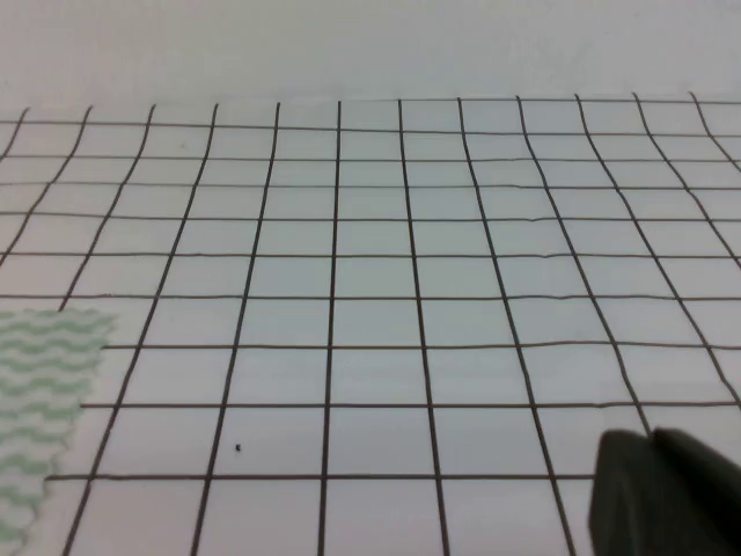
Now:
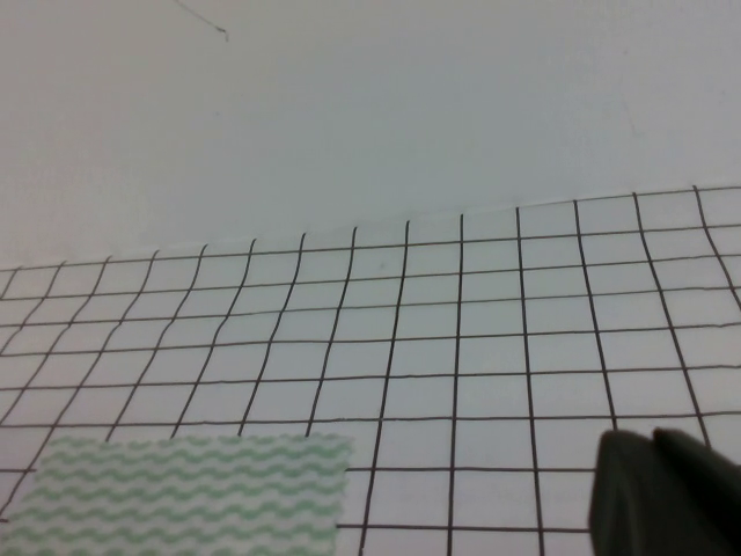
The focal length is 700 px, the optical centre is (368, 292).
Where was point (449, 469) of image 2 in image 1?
[232, 347]
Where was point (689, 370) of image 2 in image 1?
[500, 258]
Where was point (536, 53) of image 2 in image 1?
out of view
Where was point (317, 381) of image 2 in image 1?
[83, 256]
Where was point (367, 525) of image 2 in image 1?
[121, 404]
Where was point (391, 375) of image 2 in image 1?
[177, 253]
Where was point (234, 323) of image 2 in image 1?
out of view
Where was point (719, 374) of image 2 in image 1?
[529, 263]
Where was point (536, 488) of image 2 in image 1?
[329, 365]
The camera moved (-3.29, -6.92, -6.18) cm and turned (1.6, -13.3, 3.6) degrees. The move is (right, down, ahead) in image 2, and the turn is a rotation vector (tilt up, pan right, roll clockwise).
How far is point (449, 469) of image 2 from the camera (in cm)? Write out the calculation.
In image 1: (232, 347)
Lens distortion: small
Corrected for the turn = (232, 347) rotated by (-1.6, 13.3, -3.6) degrees = (400, 369)
Shift in y = 369 - 469 = -100 px
Pixels from centre = 369 - 292 = 77 px
Depth = (focal length × move down - pixels from centre × move ahead) / shift = (700 × (-6.92) - 77 × (-6.18)) / (-100) = (-4844 - (-475.86)) / (-100) = -4368.14 / (-100) = 43.7 cm
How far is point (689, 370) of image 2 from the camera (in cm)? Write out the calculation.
In image 1: (500, 258)
Lens distortion: small
Corrected for the turn = (500, 258) rotated by (-1.6, 13.3, -3.6) degrees = (677, 262)
Shift in y = 262 - 370 = -108 px
Pixels from centre = 262 - 292 = -30 px
Depth = (focal length × move down - pixels from centre × move ahead) / shift = (700 × (-6.92) - (-30) × (-6.18)) / (-108) = (-4844 - 185.4) / (-108) = -5029.4 / (-108) = 46.6 cm
